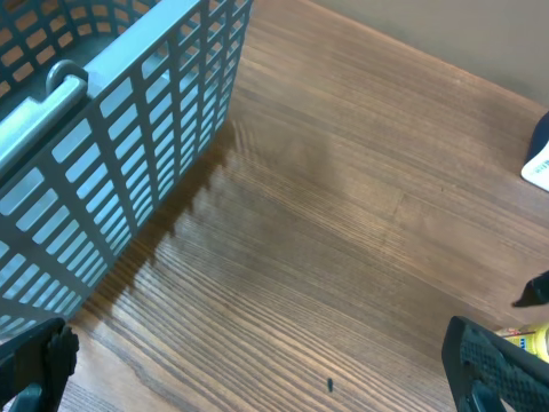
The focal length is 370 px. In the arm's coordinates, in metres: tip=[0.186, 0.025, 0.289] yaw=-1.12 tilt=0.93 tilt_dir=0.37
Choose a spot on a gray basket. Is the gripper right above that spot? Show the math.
Gray basket: pixel (88, 150)
Going straight down, the gripper lands at: (220, 378)
Offset right in the picture ≈ -0.089 m
Offset up in the picture ≈ 0.112 m
Picture right, in the arm's axes = (cos(yaw), sin(yaw)) = (cos(-1.12), sin(-1.12)) = (0.436, -0.900)
Picture up, in the arm's axes = (-sin(yaw), cos(yaw)) = (0.900, 0.436)
Move = offset right × picture right + offset up × picture up = -0.089 × (0.436, -0.900) + 0.112 × (0.900, 0.436) = (0.062, 0.129) m
New position = tip + move = (0.186, 0.025) + (0.062, 0.129) = (0.248, 0.154) m
Length of the move = √(0.062² + 0.129²) = 0.143 m
Lined up (within 0.02 m)? 0.143 ≥ 0.02, so no
